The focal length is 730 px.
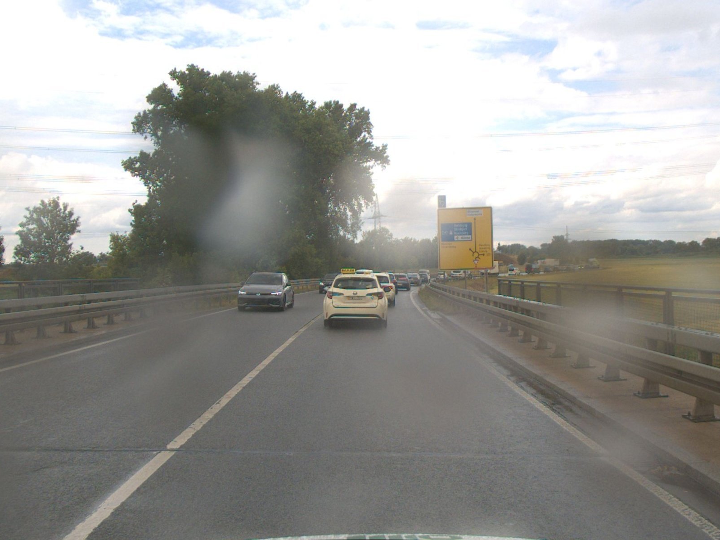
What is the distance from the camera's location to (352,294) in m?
19.1

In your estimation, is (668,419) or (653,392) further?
(653,392)

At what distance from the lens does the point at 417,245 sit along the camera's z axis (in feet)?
180

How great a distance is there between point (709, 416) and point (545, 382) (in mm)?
3401

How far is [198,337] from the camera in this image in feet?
55.3

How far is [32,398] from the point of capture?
8.69m

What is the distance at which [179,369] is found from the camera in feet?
37.7

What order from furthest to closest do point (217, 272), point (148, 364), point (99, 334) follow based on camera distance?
point (217, 272) > point (99, 334) > point (148, 364)

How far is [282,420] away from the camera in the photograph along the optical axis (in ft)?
24.7

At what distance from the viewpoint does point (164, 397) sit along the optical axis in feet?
29.6

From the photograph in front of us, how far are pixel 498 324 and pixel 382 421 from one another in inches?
475

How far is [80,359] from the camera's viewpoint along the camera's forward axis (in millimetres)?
12583

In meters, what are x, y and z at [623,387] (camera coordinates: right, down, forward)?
(3.33, 1.41, 9.14)

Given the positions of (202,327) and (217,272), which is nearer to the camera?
(202,327)

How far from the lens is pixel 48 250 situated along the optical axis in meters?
60.0

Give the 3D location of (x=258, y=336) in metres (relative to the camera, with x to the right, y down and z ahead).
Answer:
(-2.40, 1.50, 17.28)

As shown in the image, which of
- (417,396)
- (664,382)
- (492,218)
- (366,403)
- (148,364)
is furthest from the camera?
(492,218)

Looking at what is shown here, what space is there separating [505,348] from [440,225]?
40.7 meters

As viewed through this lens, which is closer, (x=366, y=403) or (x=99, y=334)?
(x=366, y=403)

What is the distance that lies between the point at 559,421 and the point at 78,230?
6037 cm

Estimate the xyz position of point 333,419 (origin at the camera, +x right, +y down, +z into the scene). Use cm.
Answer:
(-27, 150, 765)

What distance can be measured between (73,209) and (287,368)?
5379cm

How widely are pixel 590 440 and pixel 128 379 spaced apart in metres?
6.59
